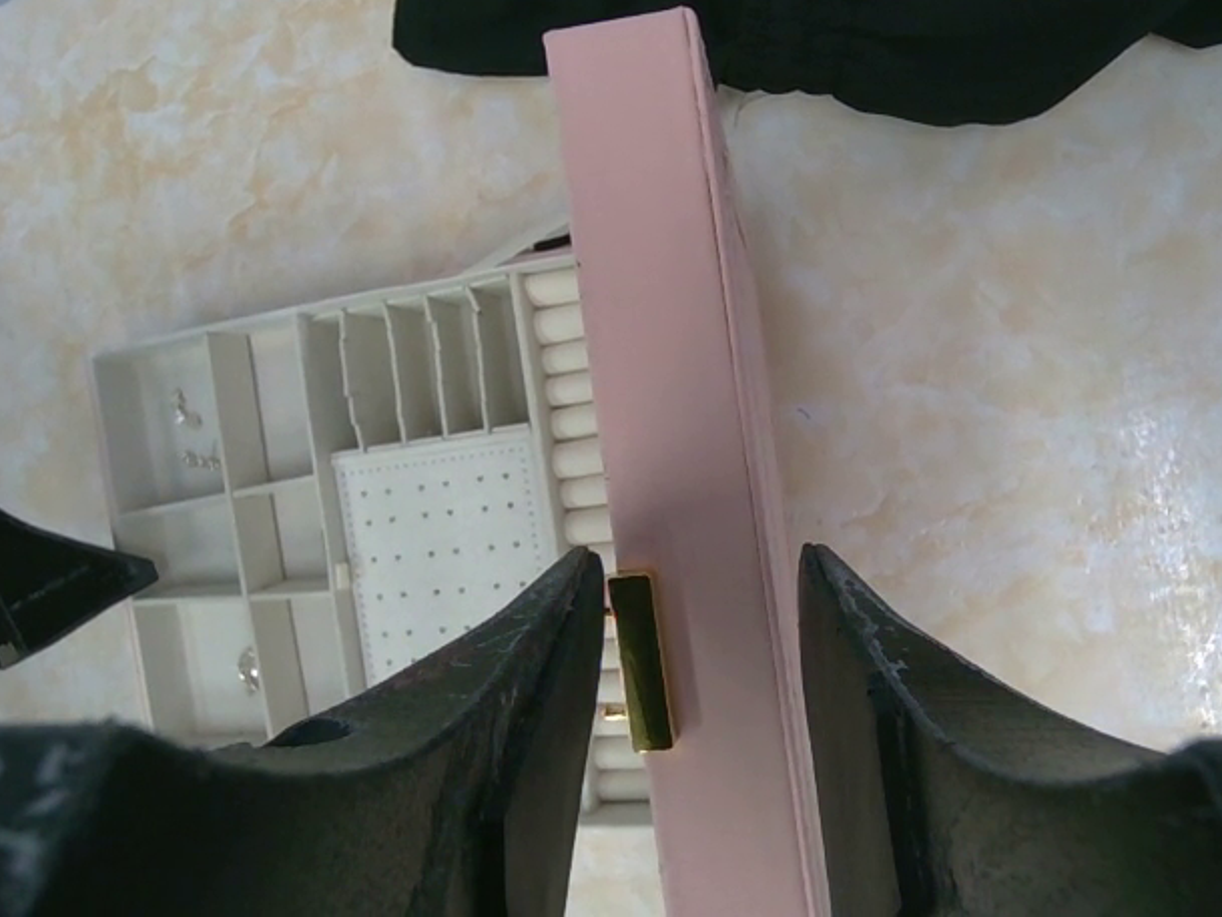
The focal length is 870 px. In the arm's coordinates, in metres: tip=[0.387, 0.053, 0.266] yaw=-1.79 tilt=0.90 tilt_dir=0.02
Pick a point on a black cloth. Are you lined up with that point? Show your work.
Black cloth: pixel (875, 15)
Where the gripper would land if lowered vertically: (706, 557)
Offset right in the picture ~ 0.011 m
Offset up in the picture ~ 0.177 m
Picture right, in the arm's axes = (cos(yaw), sin(yaw)) = (cos(-1.79), sin(-1.79)) = (-0.217, -0.976)
Picture up, in the arm's axes = (-sin(yaw), cos(yaw)) = (0.976, -0.217)
Move = offset right * picture right + offset up * picture up = 0.011 * (-0.217, -0.976) + 0.177 * (0.976, -0.217) = (0.170, -0.049) m
New position = tip + move = (0.387, 0.053) + (0.170, -0.049) = (0.557, 0.004) m
Length of the move = sqrt(0.170**2 + (-0.049)**2) = 0.177 m
Lined up (within 0.02 m)? 0.177 >= 0.02, so no
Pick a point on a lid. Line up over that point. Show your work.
Lid: pixel (655, 255)
Where the gripper would land if lowered vertically: (706, 557)
Offset right in the picture ~ -0.007 m
Offset up in the picture ~ 0.052 m
Picture right, in the arm's axes = (cos(yaw), sin(yaw)) = (cos(-1.79), sin(-1.79)) = (-0.217, -0.976)
Picture up, in the arm's axes = (-sin(yaw), cos(yaw)) = (0.976, -0.217)
Move = offset right * picture right + offset up * picture up = -0.007 * (-0.217, -0.976) + 0.052 * (0.976, -0.217) = (0.052, -0.004) m
New position = tip + move = (0.387, 0.053) + (0.052, -0.004) = (0.439, 0.049) m
Length of the move = sqrt(0.052**2 + (-0.004)**2) = 0.052 m
Lined up to begin with (within 0.02 m)? 0.052 >= 0.02, so no
